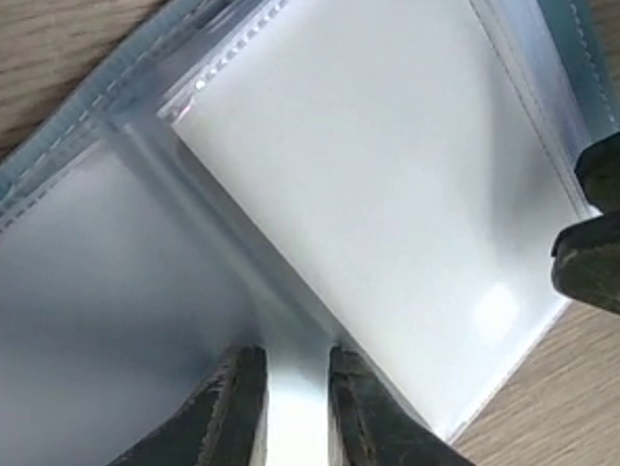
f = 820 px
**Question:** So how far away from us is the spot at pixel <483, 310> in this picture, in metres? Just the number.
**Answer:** 0.162

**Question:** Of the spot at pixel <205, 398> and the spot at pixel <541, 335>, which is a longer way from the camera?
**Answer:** spot at pixel <541, 335>

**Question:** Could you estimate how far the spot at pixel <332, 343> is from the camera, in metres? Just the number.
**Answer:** 0.152

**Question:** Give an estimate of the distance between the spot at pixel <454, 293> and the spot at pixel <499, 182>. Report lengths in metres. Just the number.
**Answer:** 0.023

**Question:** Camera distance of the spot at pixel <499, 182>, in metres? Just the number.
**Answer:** 0.155

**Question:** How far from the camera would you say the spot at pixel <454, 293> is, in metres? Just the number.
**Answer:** 0.157

